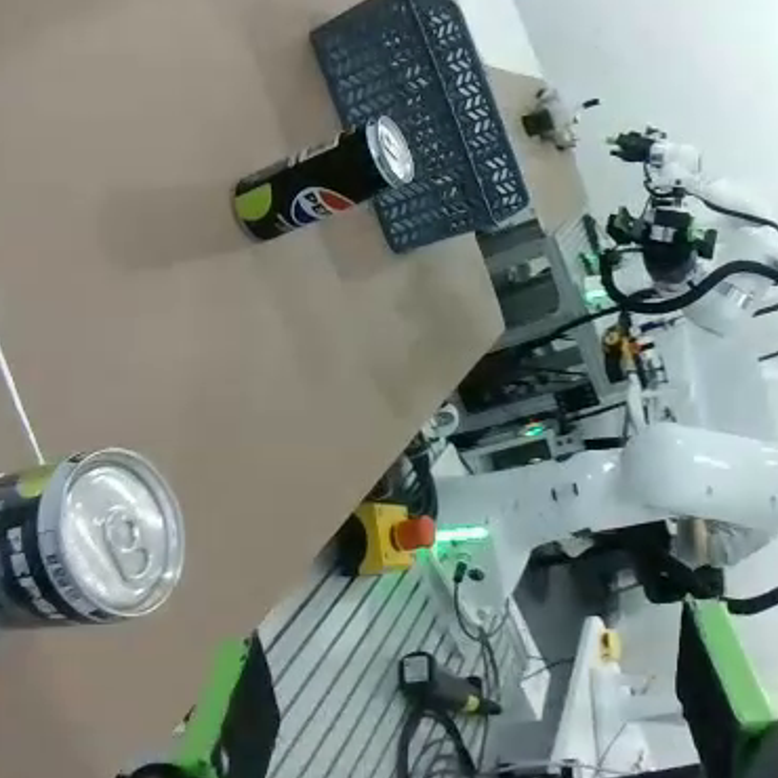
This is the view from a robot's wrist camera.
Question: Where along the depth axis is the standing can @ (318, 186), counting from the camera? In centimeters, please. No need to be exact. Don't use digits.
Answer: Fifty-six centimetres.

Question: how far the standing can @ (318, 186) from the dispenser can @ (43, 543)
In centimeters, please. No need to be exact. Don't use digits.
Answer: Forty-two centimetres.

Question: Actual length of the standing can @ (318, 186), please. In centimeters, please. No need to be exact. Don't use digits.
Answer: Fifteen centimetres.

